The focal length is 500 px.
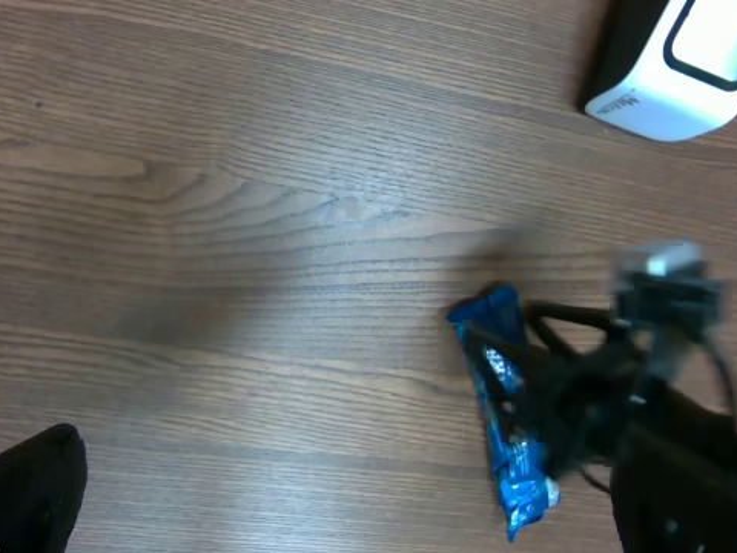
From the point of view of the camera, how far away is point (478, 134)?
37.8cm

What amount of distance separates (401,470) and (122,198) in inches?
11.43

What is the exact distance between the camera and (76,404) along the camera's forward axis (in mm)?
336

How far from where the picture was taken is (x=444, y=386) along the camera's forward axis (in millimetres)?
396

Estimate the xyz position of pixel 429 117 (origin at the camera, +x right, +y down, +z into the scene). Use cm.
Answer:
(4.4, -11.6, 36.8)

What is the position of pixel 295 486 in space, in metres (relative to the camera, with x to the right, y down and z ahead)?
(-0.056, 0.161, 0.378)

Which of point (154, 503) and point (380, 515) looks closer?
point (154, 503)

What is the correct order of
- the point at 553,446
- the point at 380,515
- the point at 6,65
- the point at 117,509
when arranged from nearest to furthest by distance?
the point at 553,446
the point at 6,65
the point at 117,509
the point at 380,515

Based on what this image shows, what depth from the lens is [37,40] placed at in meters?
0.306

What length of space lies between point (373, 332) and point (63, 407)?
0.226 meters

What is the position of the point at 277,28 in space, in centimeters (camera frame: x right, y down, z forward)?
(-6.3, -17.0, 33.7)

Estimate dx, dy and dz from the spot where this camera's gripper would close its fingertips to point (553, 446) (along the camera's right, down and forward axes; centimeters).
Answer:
(10.7, 5.9, 18.3)

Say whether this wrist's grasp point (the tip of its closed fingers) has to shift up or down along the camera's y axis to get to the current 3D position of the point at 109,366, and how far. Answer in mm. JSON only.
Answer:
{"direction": "down", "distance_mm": 29}

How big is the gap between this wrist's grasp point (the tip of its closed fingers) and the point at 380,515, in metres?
0.340

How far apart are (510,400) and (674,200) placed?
238mm

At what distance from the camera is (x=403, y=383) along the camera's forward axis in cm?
38.7

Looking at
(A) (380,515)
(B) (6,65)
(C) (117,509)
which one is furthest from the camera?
(A) (380,515)

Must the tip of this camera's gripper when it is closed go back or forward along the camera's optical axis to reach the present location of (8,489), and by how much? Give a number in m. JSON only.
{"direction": "back", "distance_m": 0.024}

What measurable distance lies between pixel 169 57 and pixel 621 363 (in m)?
0.333

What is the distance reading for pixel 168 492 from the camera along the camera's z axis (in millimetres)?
357

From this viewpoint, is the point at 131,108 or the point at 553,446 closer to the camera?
the point at 553,446

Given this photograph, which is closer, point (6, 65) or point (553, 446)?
point (553, 446)

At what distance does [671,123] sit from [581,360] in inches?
8.20

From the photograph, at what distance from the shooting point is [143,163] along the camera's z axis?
12.92 inches

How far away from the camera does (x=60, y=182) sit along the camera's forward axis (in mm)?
318

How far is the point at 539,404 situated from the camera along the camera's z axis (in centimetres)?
27.7

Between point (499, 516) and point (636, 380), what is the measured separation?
8.45 inches
